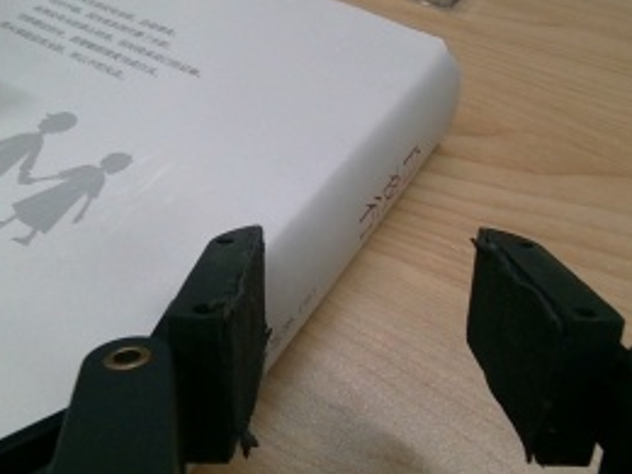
Input: what depth is the surface at x=64, y=171 at
I need it in cm.
Output: 11.8 cm
Input: Is the surface at x=353, y=395 more distant from the camera than 31 cm? Yes or no?
Output: no
Input: how far the surface at x=353, y=395 from the surface at x=61, y=44
I need it in cm.
Output: 13.6 cm
Input: Is it the case that the surface at x=630, y=74 is closer to the camera than the surface at x=61, y=44? Yes or no?
Output: no
Input: Give me the depth of the surface at x=263, y=219. I need it in cm.
Output: 10.9 cm
